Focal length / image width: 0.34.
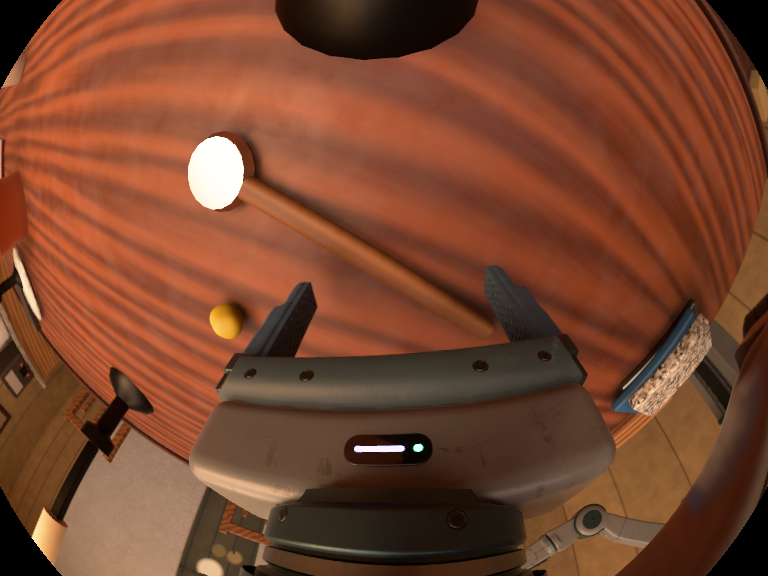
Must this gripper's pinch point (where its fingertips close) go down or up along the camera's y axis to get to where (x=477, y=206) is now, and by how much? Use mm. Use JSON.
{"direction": "up", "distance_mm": 53}

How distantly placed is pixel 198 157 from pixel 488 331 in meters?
0.250

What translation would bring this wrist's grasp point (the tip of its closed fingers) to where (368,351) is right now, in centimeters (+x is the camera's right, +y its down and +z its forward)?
(-2.3, 5.6, 5.8)

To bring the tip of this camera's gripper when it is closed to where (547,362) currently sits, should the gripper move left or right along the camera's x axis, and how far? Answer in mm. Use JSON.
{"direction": "right", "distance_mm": 38}

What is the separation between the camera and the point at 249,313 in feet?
0.687

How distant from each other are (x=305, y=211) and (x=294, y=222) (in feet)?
0.033

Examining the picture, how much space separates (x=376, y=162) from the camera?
0.149 metres

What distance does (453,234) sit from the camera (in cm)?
16.9

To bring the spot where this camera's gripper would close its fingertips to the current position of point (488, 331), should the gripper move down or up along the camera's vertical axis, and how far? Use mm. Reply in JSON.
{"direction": "down", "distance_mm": 34}

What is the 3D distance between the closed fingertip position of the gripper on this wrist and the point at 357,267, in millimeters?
31

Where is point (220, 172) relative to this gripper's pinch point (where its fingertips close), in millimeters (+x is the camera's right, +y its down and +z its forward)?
(-119, -77, -25)

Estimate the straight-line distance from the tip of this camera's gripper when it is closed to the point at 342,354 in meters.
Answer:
0.097

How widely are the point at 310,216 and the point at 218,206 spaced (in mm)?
71

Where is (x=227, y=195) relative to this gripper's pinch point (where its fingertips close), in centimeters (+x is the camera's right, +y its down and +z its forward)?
(-11.5, -6.2, -1.7)

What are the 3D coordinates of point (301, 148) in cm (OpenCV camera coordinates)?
(-5.3, -9.0, 14.5)

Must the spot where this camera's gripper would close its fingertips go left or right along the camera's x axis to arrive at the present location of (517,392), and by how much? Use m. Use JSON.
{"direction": "right", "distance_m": 0.026}

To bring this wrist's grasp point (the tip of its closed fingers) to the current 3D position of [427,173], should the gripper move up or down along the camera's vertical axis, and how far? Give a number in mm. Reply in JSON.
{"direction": "up", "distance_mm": 71}

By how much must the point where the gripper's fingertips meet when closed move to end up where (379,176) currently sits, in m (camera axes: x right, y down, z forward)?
(-0.012, -0.070, -0.010)

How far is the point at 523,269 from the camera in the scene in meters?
0.178

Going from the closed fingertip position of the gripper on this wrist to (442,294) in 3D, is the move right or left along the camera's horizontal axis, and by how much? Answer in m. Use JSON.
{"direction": "right", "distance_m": 0.032}
